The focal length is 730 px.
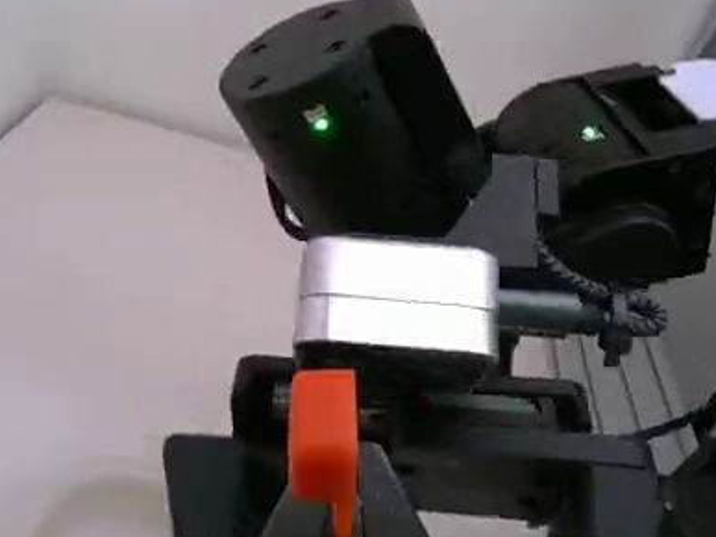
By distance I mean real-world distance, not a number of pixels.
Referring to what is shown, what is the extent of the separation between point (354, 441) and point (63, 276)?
2.188 ft

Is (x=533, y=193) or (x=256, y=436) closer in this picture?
(x=256, y=436)

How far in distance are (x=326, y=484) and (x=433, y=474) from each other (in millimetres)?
124

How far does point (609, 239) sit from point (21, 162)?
0.748 metres

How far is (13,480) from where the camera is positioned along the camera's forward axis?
0.513 metres

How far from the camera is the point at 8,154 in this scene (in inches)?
32.05

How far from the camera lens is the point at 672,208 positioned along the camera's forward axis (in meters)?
0.254

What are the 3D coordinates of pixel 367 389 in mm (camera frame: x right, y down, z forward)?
(2, 30, 179)

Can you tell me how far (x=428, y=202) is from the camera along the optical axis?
240mm

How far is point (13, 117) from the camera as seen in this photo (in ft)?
2.882

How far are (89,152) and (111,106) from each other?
115mm

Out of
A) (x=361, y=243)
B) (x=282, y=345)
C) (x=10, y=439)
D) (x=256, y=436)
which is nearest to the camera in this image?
(x=361, y=243)

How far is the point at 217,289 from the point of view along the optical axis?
28.68 inches

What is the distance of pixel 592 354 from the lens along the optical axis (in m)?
0.751

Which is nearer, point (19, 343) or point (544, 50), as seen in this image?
point (19, 343)

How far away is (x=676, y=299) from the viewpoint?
922 millimetres

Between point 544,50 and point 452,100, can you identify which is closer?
point 452,100

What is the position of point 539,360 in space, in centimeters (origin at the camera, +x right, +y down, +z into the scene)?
(19.0, 9.5, 77.1)

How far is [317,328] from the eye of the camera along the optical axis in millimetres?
144

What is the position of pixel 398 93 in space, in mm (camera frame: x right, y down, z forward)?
(12, -54, 221)

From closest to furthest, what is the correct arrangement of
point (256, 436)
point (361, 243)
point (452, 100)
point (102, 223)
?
point (361, 243) → point (256, 436) → point (452, 100) → point (102, 223)

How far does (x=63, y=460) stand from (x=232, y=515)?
41.3 cm

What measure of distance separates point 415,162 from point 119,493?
0.376 m
